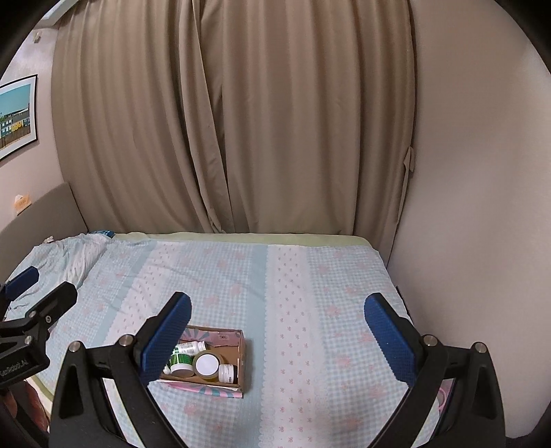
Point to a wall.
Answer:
(465,207)

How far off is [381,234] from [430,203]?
0.38m

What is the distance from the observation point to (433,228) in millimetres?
727

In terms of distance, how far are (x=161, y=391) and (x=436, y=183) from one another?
123.2cm

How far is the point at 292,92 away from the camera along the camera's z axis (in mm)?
763

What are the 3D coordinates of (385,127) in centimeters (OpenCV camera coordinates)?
(52.8, -49.5, 81.5)

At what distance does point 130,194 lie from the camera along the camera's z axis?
0.98 m

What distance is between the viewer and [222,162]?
0.95 meters

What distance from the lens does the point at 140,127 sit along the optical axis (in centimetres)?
78.4

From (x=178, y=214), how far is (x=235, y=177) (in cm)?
37.1

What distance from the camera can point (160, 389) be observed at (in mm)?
416

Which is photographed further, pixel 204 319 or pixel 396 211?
pixel 396 211

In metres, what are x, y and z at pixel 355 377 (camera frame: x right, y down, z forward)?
(0.228, 0.406, 0.465)

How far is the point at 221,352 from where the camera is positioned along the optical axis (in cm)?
54.6

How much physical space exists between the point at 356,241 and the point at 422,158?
53.5cm

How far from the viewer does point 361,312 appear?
2.161 ft

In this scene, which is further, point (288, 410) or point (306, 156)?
point (306, 156)
